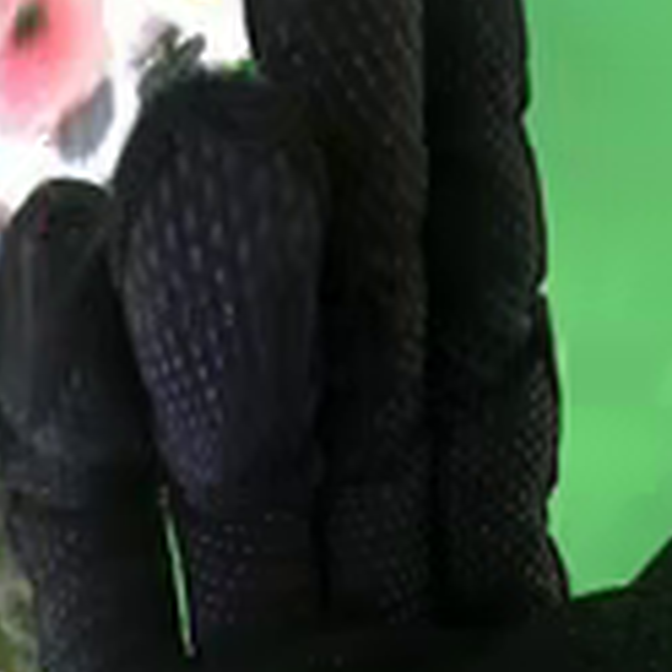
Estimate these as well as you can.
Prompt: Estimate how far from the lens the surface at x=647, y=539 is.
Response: 123.3 centimetres

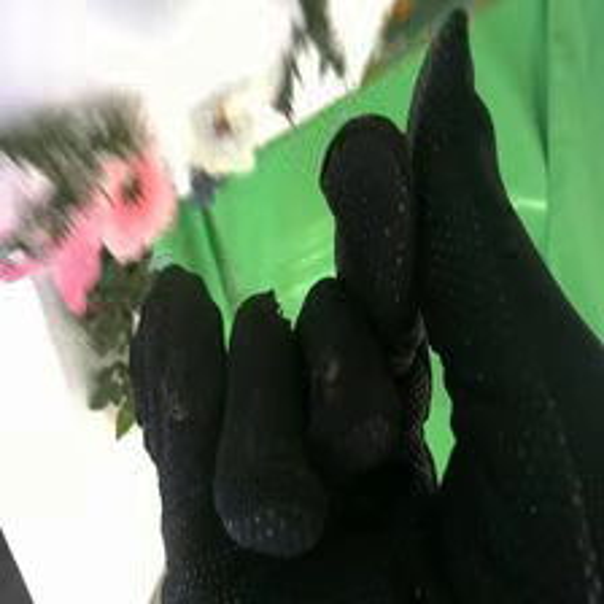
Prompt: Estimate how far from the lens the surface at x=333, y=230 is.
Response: 131.8 centimetres

